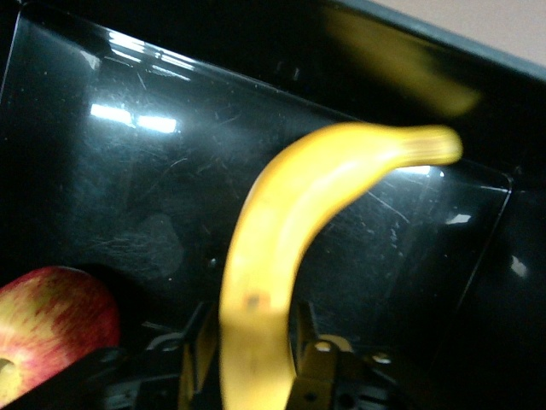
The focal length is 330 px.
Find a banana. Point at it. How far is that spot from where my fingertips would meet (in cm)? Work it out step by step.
Where the fingertips would meet: pixel (255, 333), depth ≈ 16.4 cm
Banana: pixel (281, 248), depth ≈ 12.7 cm
Ahead = object depth − fingertip depth = 12.7 − 16.4 = -3.7 cm
Right of the fingertips ≈ 1.3 cm
Down from the fingertips ≈ -4.7 cm
Straight-line distance = √(ahead² + right² + down²) = √((-3.7)² + 1.3² + (-4.7)²) = 6.1 cm
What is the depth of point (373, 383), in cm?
10.3
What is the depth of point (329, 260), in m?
0.199
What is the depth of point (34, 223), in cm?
20.0
